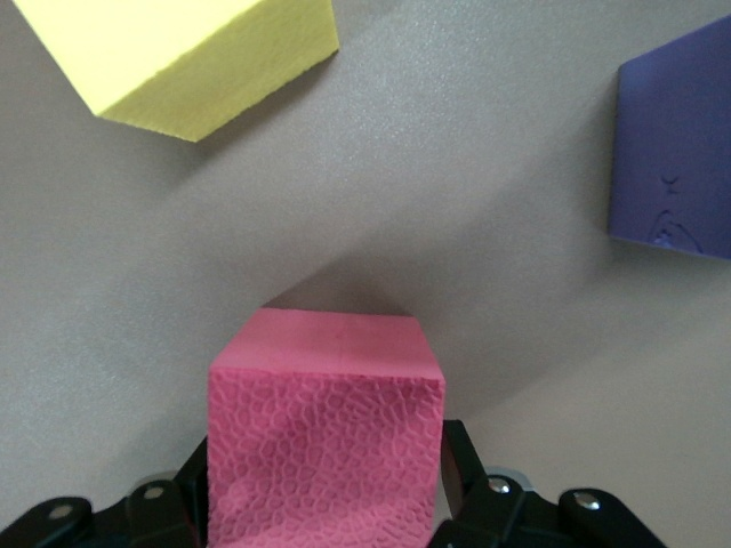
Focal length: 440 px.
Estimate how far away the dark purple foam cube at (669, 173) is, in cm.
12.3
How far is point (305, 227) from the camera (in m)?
0.16
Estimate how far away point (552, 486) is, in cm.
18.0
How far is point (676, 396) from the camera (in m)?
0.17
